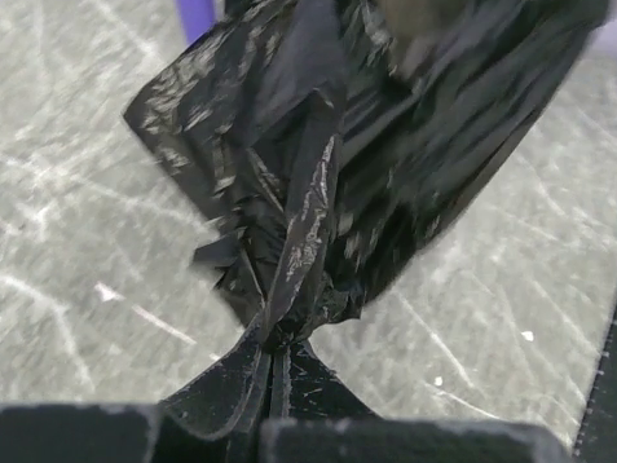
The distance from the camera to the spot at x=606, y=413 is 458 mm.
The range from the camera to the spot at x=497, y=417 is 438 mm.
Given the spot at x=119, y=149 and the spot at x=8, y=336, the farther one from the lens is the spot at x=119, y=149.
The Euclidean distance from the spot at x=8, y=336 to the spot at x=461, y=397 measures 381 mm.
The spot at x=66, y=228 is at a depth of 437 mm.
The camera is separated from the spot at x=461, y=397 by 440 mm.
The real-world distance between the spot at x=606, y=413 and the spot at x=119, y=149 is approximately 517 mm.
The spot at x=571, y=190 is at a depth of 568 mm.
